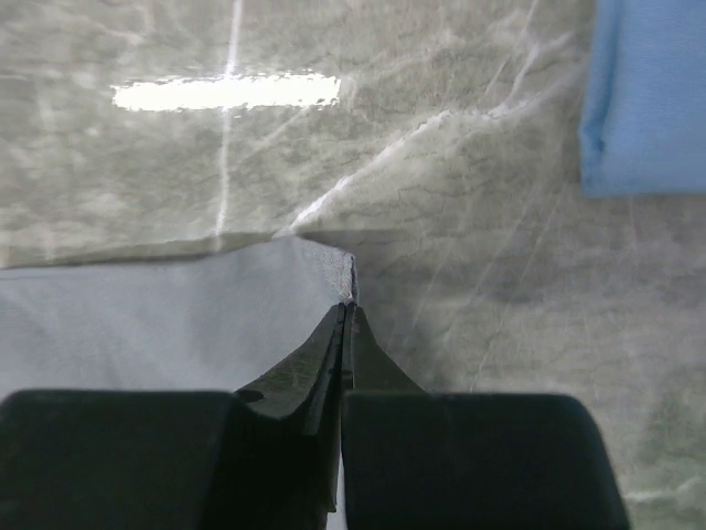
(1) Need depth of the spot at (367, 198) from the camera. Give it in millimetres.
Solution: About 162 mm.
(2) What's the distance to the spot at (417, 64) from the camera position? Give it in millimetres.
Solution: About 142 mm.
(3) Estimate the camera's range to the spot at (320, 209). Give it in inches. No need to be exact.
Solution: About 7 in.
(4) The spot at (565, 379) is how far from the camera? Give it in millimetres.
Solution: About 177 mm.
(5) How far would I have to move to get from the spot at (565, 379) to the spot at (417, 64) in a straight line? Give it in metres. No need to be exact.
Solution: About 0.13 m.
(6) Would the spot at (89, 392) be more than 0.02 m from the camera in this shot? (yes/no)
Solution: Yes.
